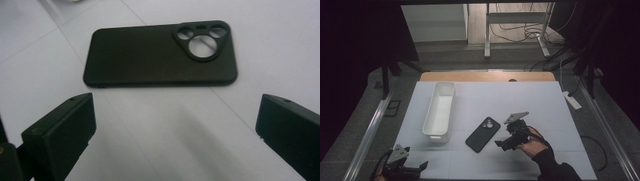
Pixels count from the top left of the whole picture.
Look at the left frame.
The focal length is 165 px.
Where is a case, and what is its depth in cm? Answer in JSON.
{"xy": [151, 57], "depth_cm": 17.9}
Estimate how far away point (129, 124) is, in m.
0.165
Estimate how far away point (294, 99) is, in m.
0.157
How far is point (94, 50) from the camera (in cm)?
19.1
